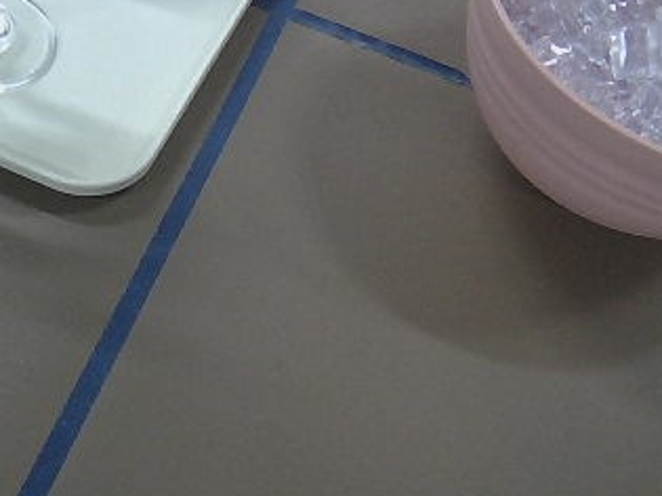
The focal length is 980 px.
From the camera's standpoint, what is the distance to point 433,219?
1.518 ft

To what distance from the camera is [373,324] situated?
1.383 feet

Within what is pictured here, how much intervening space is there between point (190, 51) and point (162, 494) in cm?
23.0

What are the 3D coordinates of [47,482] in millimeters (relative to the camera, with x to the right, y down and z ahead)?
(-105, 87, 350)

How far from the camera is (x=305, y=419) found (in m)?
0.389

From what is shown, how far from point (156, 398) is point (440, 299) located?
5.33 inches

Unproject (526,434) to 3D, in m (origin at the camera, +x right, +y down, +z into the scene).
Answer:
(0.080, 0.077, 0.408)

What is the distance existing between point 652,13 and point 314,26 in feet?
0.532

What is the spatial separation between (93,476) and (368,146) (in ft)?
0.694

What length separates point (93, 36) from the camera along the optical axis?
479 millimetres

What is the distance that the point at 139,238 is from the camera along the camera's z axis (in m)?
0.420

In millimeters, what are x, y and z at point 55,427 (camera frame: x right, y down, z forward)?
(-105, 69, 363)

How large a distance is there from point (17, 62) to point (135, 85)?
0.183ft

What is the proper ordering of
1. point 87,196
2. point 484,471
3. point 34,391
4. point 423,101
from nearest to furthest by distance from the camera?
point 34,391 → point 484,471 → point 87,196 → point 423,101

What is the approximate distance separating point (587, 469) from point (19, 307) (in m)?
0.241

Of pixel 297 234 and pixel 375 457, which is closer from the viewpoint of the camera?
pixel 375 457

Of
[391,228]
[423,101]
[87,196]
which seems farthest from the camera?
[423,101]

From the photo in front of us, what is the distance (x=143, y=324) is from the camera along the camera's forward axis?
0.396 m

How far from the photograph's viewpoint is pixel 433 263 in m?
0.448

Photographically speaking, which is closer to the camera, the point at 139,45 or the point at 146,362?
the point at 146,362

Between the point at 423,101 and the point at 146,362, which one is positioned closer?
the point at 146,362

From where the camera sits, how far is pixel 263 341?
0.405 m

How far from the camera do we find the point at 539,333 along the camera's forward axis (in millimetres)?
439
